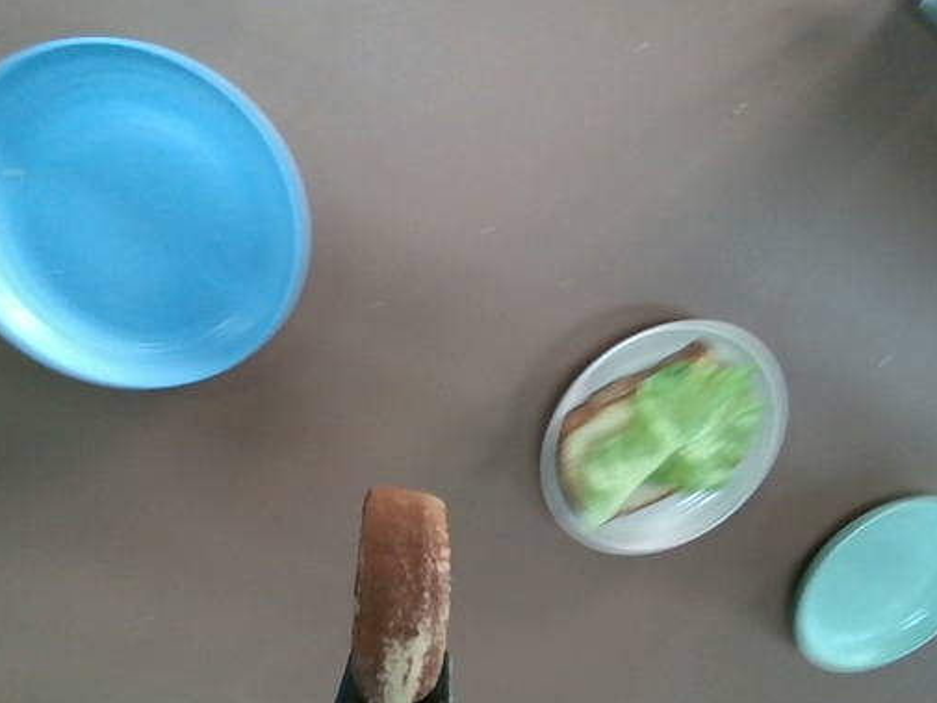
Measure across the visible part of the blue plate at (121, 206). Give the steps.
Real span ≈ 19.9 cm
Edges: (119, 39), (119, 386)
Apparent span = 386 - 39 = 347 px
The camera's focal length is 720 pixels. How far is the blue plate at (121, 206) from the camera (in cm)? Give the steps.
Distance = focal length · real span / apparent span = 720 · 19.9 / 347 = 41.3 cm
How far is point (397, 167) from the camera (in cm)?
45.9
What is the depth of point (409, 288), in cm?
49.3
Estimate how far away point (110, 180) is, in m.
0.42
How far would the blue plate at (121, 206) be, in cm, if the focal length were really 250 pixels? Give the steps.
Distance = focal length · real span / apparent span = 250 · 19.9 / 347 = 14.3 cm
